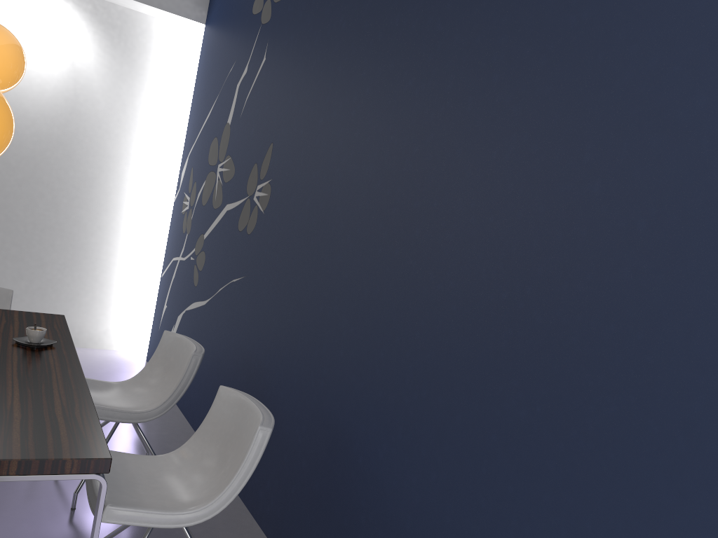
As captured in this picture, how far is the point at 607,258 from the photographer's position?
5.17ft

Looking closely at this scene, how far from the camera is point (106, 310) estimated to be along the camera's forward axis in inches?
236

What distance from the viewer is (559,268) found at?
5.59 ft

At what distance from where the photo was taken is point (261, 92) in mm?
4095

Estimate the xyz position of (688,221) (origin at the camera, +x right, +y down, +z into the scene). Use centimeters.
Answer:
(74, -11, 140)

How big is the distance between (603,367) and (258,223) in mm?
2623

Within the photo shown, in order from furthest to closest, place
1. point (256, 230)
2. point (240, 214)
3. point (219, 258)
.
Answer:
point (219, 258)
point (240, 214)
point (256, 230)

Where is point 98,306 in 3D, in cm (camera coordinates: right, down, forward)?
(-249, 36, 595)

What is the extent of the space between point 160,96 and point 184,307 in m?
2.24

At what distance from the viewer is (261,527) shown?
10.3 ft

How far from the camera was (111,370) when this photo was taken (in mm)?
5369

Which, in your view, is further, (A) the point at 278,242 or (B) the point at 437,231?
(A) the point at 278,242

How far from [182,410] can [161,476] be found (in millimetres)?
2238

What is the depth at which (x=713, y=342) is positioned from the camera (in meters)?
1.32

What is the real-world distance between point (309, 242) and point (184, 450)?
1.14 m

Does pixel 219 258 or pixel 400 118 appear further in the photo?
pixel 219 258

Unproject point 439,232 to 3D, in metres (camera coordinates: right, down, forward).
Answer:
(0.29, -0.13, 2.20)

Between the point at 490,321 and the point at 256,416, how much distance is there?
1.03 metres

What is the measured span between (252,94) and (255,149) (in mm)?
485

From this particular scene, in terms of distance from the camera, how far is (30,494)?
3.04 metres

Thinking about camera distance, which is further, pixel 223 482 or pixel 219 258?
pixel 219 258

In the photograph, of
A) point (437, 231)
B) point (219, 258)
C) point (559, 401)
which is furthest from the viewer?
point (219, 258)

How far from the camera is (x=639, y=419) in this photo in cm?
144
